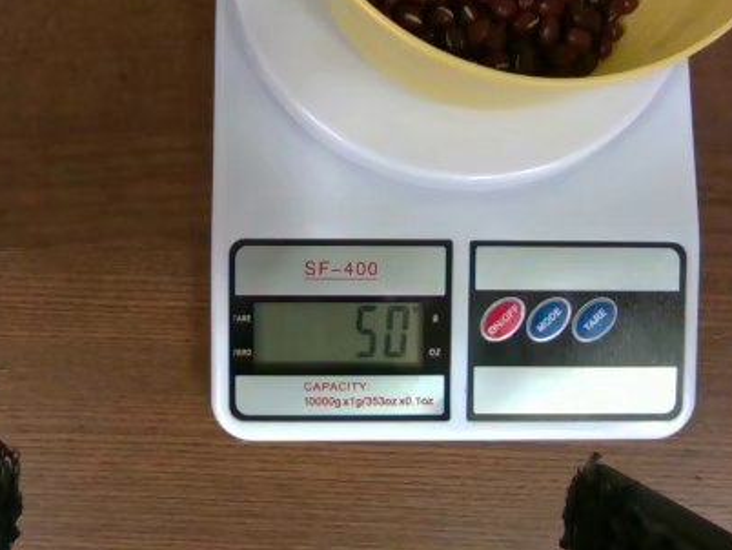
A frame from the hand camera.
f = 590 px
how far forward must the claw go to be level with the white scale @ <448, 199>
approximately 4.1in
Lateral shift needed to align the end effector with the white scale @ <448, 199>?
right 1.8in
